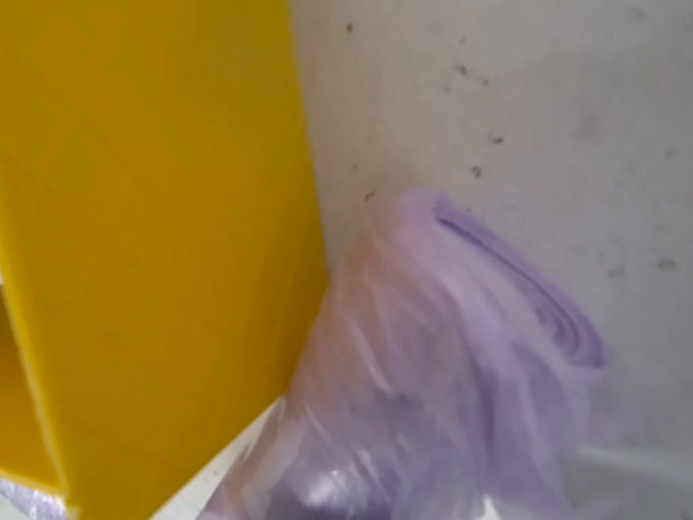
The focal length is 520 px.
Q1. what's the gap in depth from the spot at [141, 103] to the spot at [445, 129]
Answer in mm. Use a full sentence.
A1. How much farther the spot at [445, 129] is than the spot at [141, 103] from the camera: 28 mm.

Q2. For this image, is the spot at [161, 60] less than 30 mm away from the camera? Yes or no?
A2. no

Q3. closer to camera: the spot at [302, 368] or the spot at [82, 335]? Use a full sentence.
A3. Between the spot at [302, 368] and the spot at [82, 335], the lens is nearest to the spot at [82, 335].

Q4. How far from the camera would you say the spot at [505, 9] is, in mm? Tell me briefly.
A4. The spot at [505, 9] is at a depth of 89 mm.

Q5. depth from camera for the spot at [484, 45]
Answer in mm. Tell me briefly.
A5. The spot at [484, 45] is at a depth of 91 mm.

